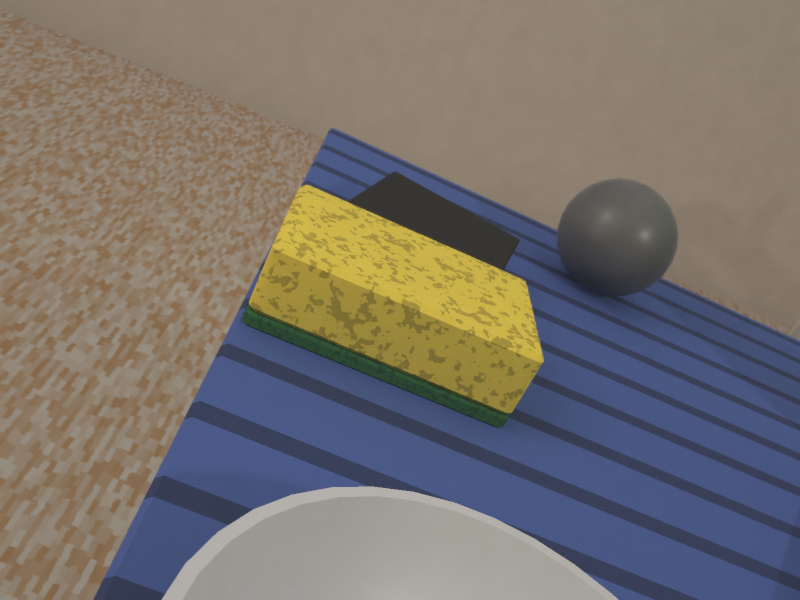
[request] Quick sanity check: the ball located at (x=617, y=237) more than 28 centimetres out from the camera? Return a boolean.
[reply] True
[request] Need to know the nearer one: the point at (x=473, y=263) or the sponge located at (x=397, y=307). Tell me briefly.
[reply] The sponge located at (x=397, y=307) is nearer.
[request] Which of these two is further from the camera: the point at (x=669, y=94), the point at (x=180, y=577)? Tell me briefly.
[reply] the point at (x=669, y=94)
[request] The point at (x=53, y=28) is how far from the camera? Tell me briefly.
[reply] Roughly 254.2 centimetres from the viewpoint.
[request] Say whether the point at (x=410, y=590) is located less than 40 centimetres from the camera that shot this. Return a boolean.
[reply] True
[request] Tell me the distance from the camera to the point at (x=252, y=577). Tell me briefly.
[reply] Somewhere near 16.7 centimetres.
[request] Would the point at (x=728, y=277) be more than 200 centimetres from the camera in this shot? Return a boolean.
[reply] True
